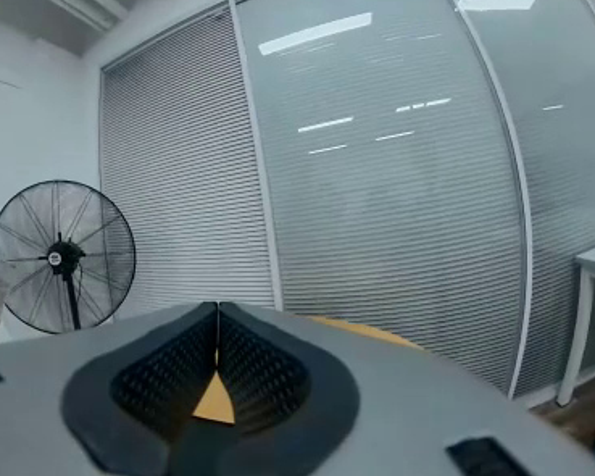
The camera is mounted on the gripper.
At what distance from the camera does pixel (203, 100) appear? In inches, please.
40.8 inches
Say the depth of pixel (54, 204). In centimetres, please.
77.5 centimetres
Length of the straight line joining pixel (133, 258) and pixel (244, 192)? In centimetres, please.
64.6 centimetres
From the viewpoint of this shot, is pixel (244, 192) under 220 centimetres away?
Yep
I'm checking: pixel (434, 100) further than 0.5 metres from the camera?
Yep
